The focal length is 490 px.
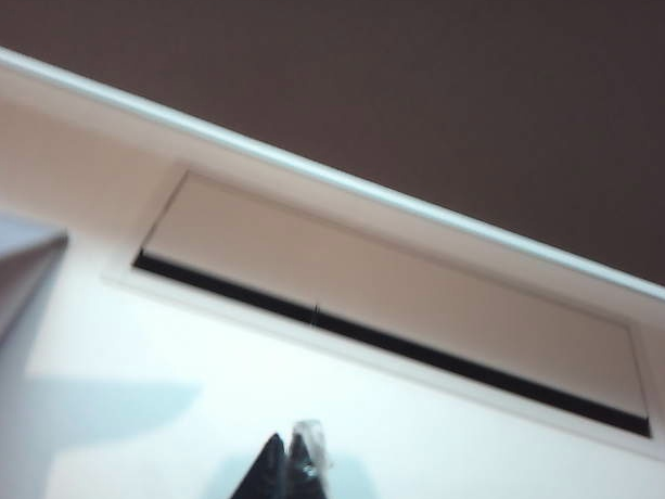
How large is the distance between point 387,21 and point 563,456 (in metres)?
0.29

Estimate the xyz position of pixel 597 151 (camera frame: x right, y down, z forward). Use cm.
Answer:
(17.6, -6.5, 32.9)

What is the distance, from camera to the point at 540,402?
13.09 inches

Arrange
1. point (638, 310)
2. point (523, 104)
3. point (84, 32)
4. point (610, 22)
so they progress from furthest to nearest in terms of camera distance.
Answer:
point (638, 310)
point (84, 32)
point (523, 104)
point (610, 22)

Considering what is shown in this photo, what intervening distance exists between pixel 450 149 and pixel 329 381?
7.12 inches

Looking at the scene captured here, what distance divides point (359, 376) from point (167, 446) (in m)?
0.12

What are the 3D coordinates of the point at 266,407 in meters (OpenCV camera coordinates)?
(-0.037, 0.089, 0.279)

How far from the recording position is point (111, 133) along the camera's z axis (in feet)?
1.21

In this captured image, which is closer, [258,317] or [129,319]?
[129,319]

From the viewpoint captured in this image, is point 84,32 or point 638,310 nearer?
point 84,32

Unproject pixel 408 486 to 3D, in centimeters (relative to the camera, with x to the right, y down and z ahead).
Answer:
(4.2, 13.2, 27.5)

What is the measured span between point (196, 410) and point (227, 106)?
21.3 cm

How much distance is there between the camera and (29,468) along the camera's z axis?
9.12 inches

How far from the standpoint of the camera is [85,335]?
276 millimetres

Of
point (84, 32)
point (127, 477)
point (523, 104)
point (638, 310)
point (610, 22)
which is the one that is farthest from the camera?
point (638, 310)

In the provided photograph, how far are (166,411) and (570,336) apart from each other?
29.3 centimetres

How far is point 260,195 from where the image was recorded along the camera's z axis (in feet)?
1.23

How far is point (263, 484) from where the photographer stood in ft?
0.26

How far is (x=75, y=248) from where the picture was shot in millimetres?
305

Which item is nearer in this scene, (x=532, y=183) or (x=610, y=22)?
(x=610, y=22)

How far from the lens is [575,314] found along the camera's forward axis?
39.3cm

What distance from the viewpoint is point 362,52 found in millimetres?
309

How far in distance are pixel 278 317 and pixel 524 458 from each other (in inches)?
6.93
